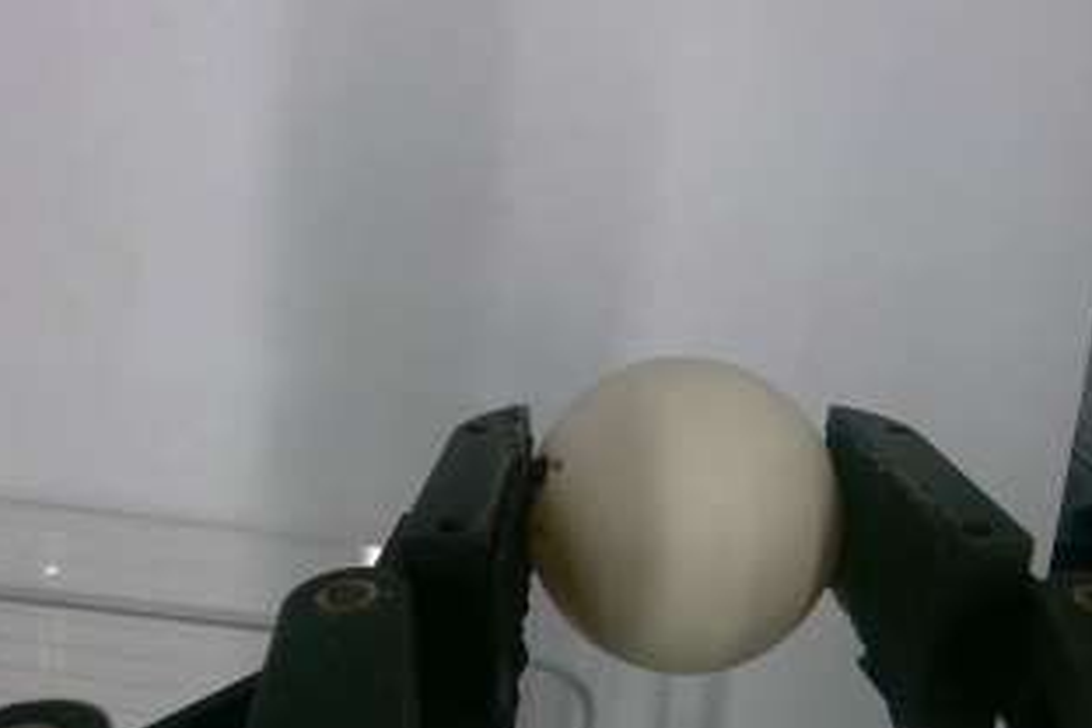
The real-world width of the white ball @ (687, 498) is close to 1.3 in.
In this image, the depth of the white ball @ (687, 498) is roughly 3.0 in.
